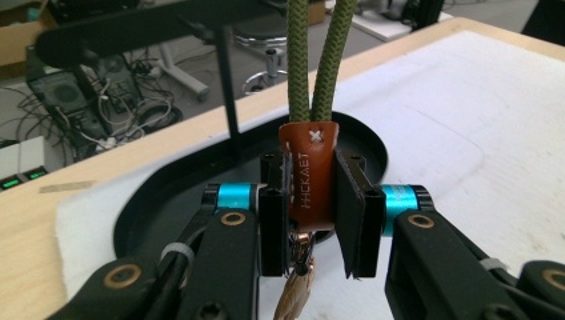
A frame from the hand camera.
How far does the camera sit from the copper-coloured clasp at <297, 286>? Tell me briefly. Close to 10.0 centimeters.
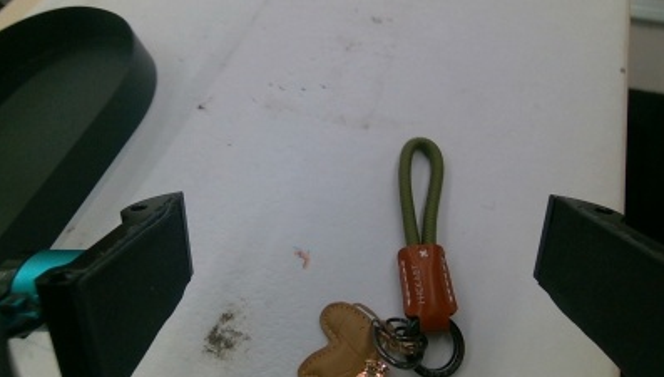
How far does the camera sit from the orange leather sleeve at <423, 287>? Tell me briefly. Close to 16.5 centimeters.
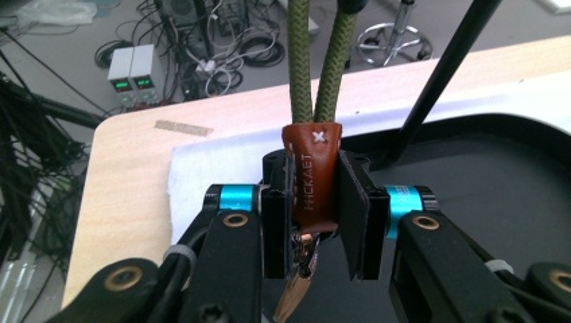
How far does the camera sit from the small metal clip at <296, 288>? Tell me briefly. Close to 10.2 centimeters.
